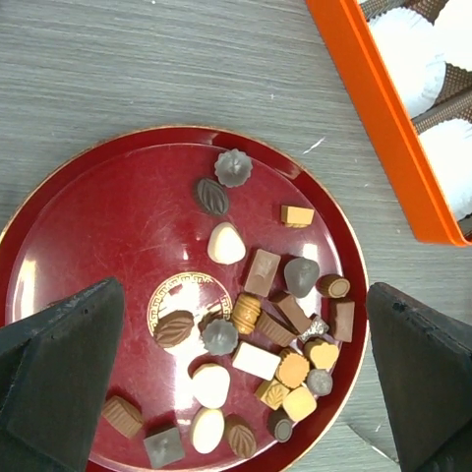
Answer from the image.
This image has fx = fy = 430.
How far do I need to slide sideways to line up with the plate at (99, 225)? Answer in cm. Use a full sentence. Taken left-right from the claw, the plate at (99, 225) is located 11.6 cm to the left.
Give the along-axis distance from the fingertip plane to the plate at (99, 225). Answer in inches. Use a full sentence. The forward distance from the fingertips along the gripper's axis to the plate at (99, 225) is 5.5 in.
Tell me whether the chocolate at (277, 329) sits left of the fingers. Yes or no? no
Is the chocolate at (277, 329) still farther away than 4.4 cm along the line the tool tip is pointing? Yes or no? yes
